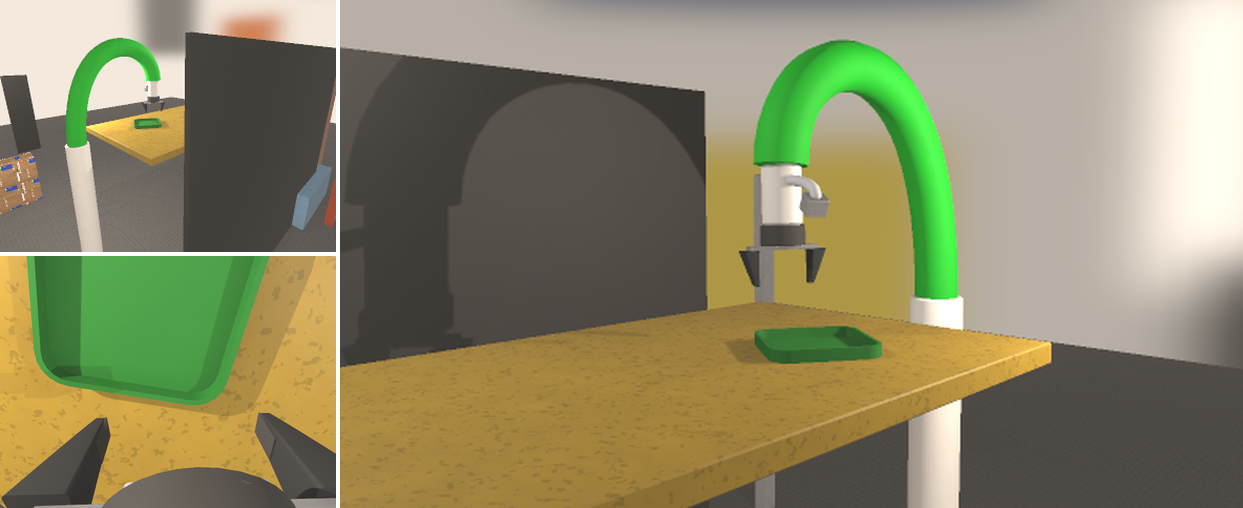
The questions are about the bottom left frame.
Question: I'd like the distance from the camera to the tray near (142, 316). I need it in centimeters. No need to be exact. Number only.
Answer: 17

Question: Could you figure out which of the point at (331, 424) and the point at (148, 395) is farther away?
Answer: point at (331, 424)

Question: Estimate depth: the point at (316, 393). I need it in centimeters. No need to be exact. Number only.
Answer: 20

Question: Depth of the point at (154, 367) from the viewer in centimeters? No need to be exact. Number only.
Answer: 19

Question: From where the camera stands, is the point at (14, 270) or the point at (9, 390) closer?
Answer: point at (14, 270)

